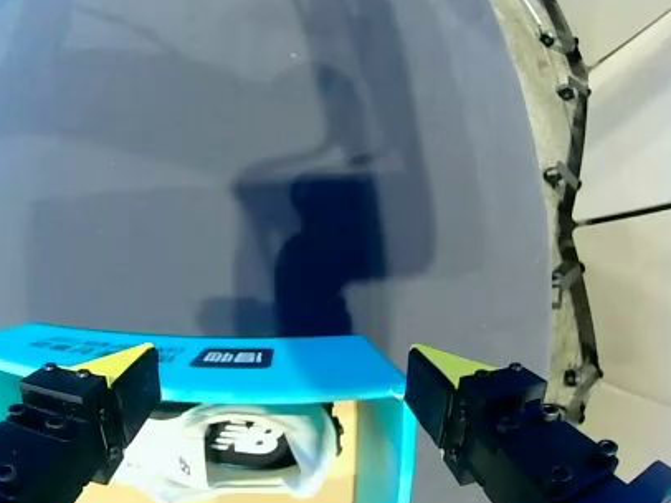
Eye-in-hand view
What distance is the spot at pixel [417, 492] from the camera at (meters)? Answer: About 0.327m.
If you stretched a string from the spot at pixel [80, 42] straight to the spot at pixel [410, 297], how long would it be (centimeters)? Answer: About 49.5cm.
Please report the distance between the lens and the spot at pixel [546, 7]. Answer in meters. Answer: About 1.322m.
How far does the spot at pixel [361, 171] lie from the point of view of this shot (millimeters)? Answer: About 331mm.
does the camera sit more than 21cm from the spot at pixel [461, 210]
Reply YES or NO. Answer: YES.
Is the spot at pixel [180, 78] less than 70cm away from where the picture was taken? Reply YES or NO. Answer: YES.
